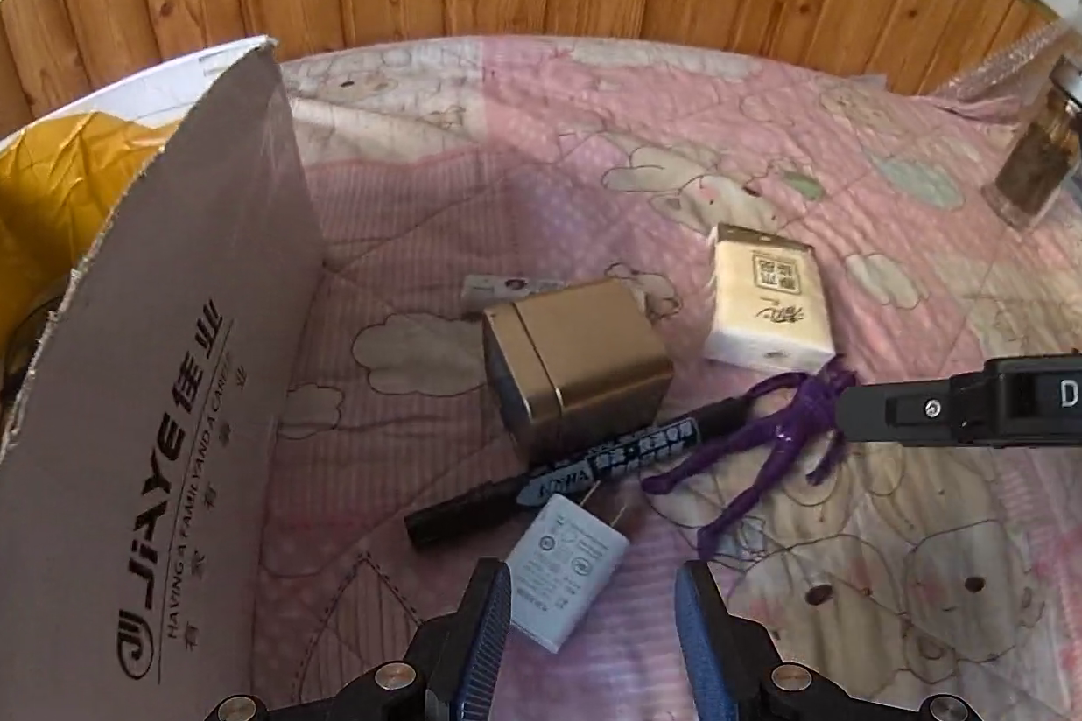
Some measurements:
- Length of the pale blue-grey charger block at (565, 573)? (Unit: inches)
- Approximately 1.7 in.
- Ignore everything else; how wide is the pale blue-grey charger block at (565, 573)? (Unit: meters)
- Approximately 0.030 m.
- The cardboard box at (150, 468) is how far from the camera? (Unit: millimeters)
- Approximately 100 mm.
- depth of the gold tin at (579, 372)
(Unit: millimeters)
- Approximately 168 mm.
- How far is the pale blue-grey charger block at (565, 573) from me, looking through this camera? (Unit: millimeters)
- Approximately 163 mm.
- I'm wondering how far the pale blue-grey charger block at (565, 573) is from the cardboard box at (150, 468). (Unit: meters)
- Approximately 0.123 m.
